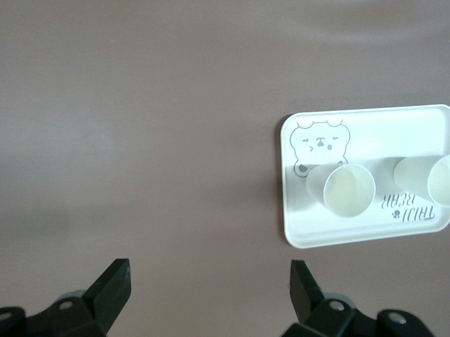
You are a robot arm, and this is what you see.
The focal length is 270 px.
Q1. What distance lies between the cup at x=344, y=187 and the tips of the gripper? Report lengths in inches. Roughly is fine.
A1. roughly 13 inches

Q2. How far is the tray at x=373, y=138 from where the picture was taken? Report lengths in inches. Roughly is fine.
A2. roughly 18 inches

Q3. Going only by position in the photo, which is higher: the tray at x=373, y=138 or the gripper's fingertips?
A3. the tray at x=373, y=138

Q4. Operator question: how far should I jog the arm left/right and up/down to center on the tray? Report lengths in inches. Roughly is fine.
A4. right: 10 inches and up: 4 inches

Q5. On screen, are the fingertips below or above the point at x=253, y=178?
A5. below

